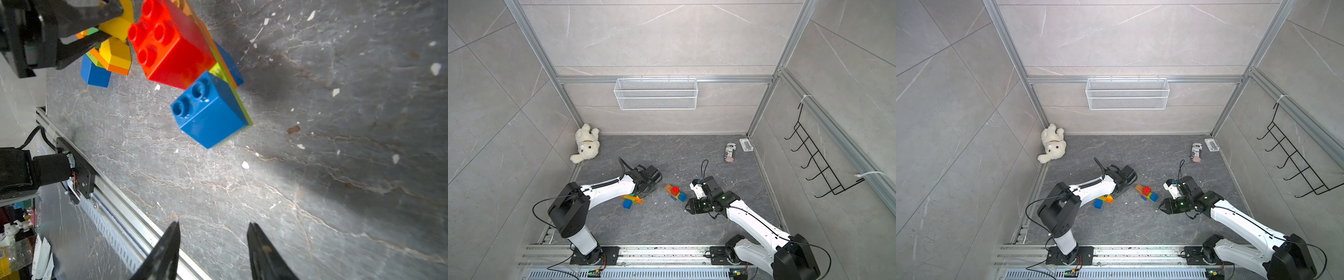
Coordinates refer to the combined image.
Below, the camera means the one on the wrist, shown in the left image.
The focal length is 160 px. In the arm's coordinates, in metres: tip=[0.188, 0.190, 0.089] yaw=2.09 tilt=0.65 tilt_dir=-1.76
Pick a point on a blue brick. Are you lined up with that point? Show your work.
Blue brick: at (211, 109)
Spot straight below the gripper: (255, 188)
Gap right in the image ≈ -0.001 m
Gap up in the image ≈ 0.066 m
Image right, in the arm's axes = (cos(yaw), sin(yaw)) = (cos(2.09), sin(2.09)) = (-0.496, 0.868)
Image up, in the arm's axes = (-sin(yaw), cos(yaw)) = (-0.868, -0.496)
Move = gap right · image right + gap up · image up = -0.001 · (-0.496, 0.868) + 0.066 · (-0.868, -0.496) = (-0.057, -0.034) m
New position = tip + move = (0.188, 0.190) + (-0.057, -0.034) = (0.131, 0.156) m
Distance to move = √((-0.057)² + (-0.034)²) = 0.066 m
Lined up (within 0.02 m)? 0.066 ≥ 0.02, so no
